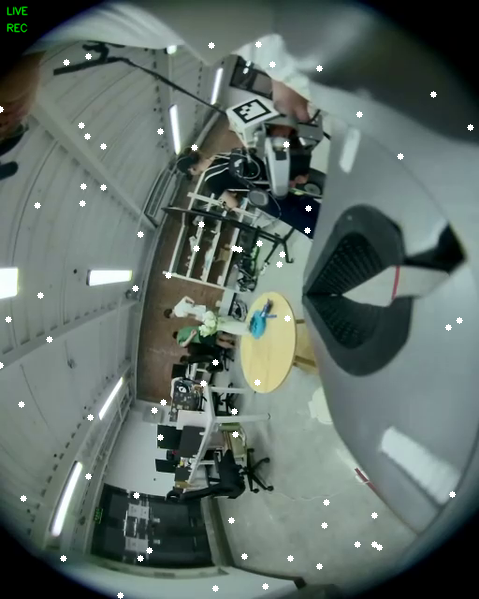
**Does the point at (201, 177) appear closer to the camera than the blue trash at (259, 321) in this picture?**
No.

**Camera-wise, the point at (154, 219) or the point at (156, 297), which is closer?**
point at (154, 219)

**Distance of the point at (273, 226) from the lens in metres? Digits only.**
2.73

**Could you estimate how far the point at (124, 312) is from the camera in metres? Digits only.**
3.13

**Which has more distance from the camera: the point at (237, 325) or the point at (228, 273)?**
point at (228, 273)

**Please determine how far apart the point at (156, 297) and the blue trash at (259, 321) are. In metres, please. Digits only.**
3.73

